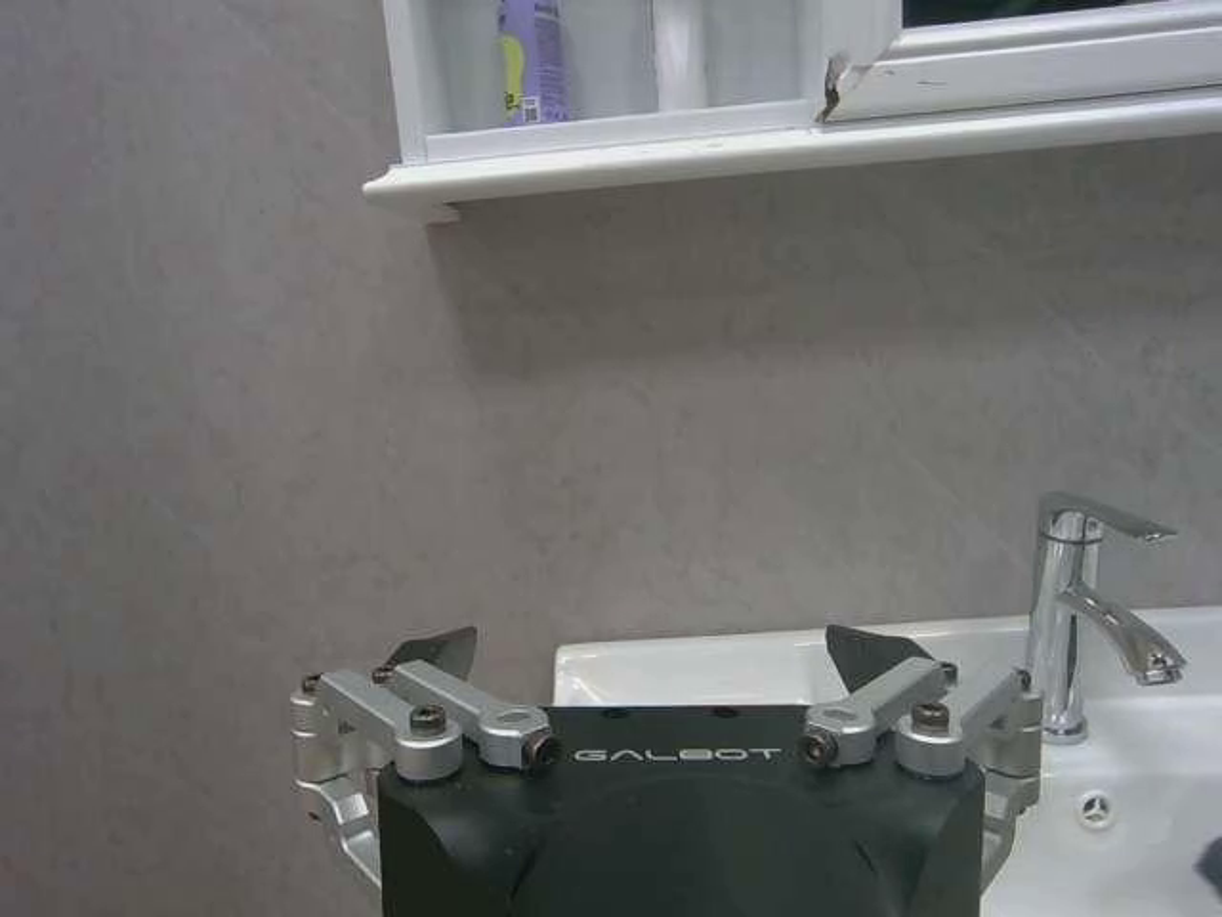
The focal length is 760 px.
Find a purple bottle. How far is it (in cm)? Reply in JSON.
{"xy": [537, 90], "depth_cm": 52.5}
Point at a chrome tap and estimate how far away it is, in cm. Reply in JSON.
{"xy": [1072, 520], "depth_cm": 53.5}
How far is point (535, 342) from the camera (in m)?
0.625
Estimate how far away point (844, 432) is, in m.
0.625
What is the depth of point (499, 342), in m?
0.627
